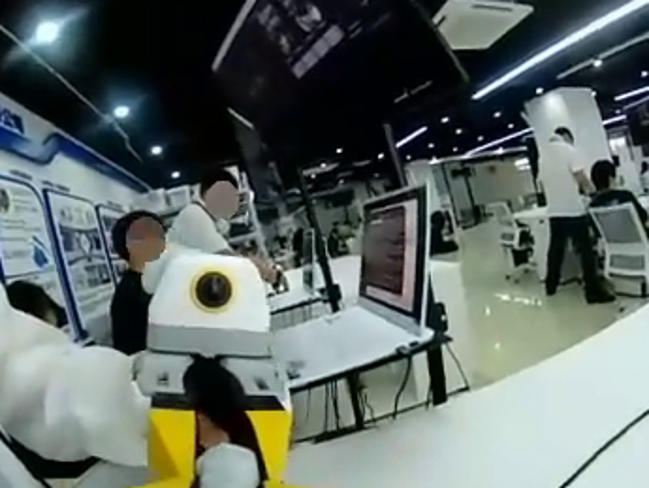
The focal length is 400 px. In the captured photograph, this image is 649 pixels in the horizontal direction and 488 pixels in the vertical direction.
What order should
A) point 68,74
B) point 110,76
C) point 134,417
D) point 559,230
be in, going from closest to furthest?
point 134,417 → point 68,74 → point 110,76 → point 559,230

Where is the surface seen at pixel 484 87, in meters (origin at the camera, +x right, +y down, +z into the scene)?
(2.303, -2.202, 4.929)

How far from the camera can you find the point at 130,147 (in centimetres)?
412.1

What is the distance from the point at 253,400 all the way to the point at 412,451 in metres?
0.47

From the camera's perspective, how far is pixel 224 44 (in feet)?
2.75

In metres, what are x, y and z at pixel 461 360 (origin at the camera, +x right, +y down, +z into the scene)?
(0.828, 0.639, 2.157)

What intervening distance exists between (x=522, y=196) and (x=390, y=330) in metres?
5.51

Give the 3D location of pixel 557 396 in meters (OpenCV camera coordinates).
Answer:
(0.432, 0.240, 0.581)

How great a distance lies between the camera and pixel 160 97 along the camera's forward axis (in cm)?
344.3

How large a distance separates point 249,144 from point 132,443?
4.546 ft

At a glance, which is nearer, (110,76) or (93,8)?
(93,8)

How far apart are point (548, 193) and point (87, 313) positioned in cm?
398.9

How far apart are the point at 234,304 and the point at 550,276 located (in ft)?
13.10

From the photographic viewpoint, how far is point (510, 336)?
2.87 meters

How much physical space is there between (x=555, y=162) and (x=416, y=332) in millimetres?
3286

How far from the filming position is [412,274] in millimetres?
673

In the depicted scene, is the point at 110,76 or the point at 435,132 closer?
the point at 110,76

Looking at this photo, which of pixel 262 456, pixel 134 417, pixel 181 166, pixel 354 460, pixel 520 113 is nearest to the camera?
pixel 262 456

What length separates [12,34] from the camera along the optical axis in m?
1.67

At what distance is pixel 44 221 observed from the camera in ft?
7.11

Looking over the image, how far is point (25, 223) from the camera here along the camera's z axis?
1916mm

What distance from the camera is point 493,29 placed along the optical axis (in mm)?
3062

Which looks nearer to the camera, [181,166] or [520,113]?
[181,166]
